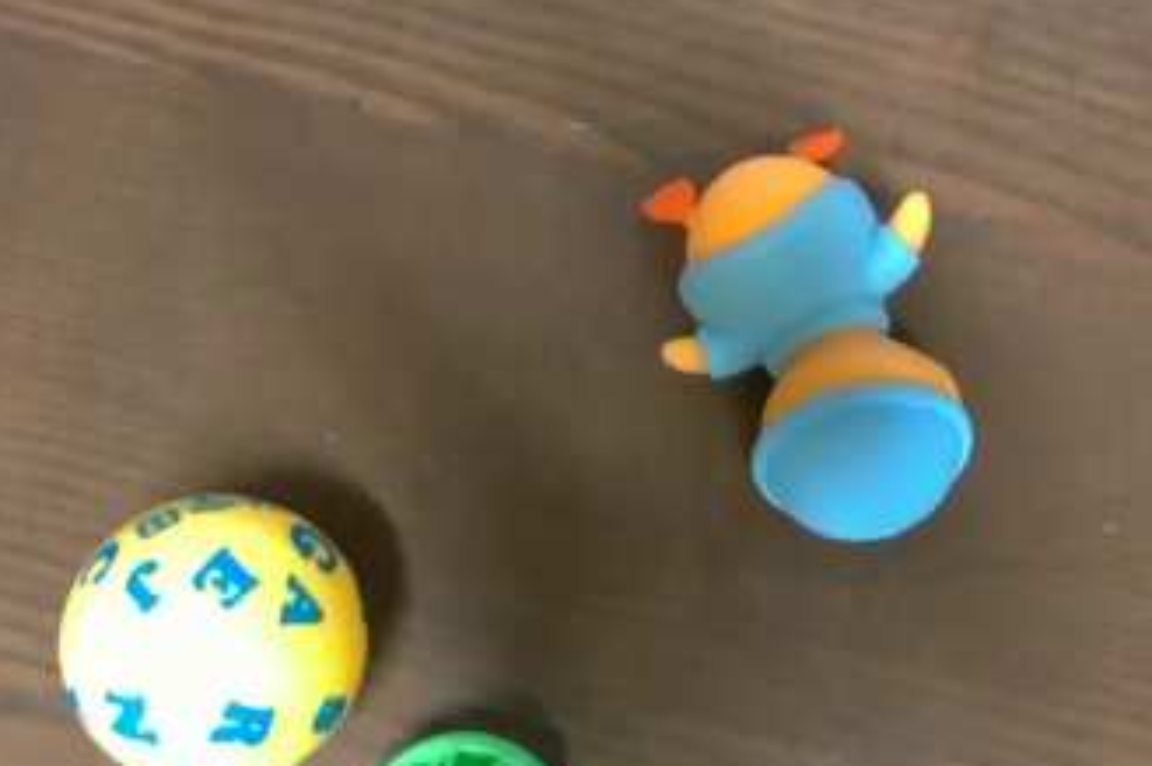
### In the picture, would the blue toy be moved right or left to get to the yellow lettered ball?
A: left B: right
A: left

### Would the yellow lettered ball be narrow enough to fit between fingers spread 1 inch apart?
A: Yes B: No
B: No

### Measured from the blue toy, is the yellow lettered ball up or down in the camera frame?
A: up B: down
B: down

